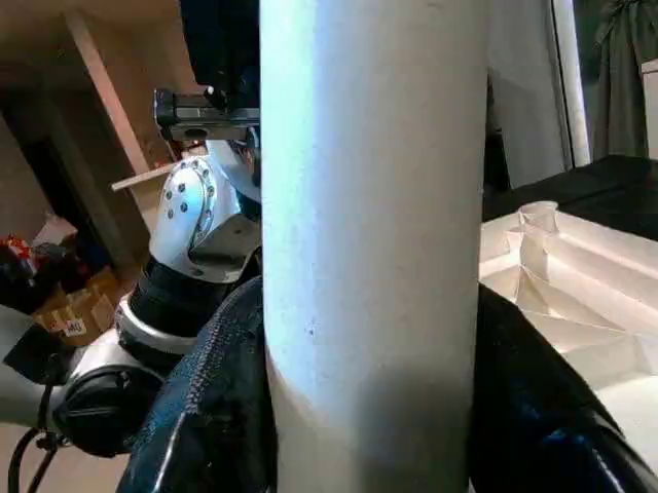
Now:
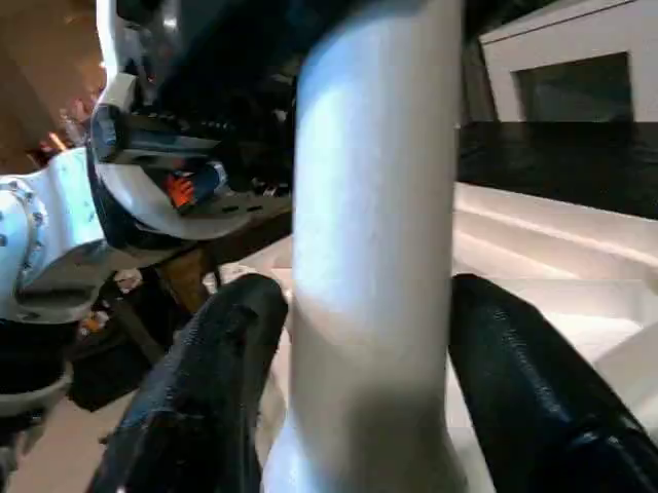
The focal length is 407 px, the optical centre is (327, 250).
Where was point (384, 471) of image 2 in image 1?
out of view
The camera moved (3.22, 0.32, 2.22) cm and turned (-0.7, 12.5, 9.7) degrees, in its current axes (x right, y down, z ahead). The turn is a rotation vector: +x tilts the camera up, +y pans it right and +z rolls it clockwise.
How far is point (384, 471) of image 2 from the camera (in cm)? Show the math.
In image 1: out of view, so can't triangulate
Estimated depth ≈ 8.5 cm
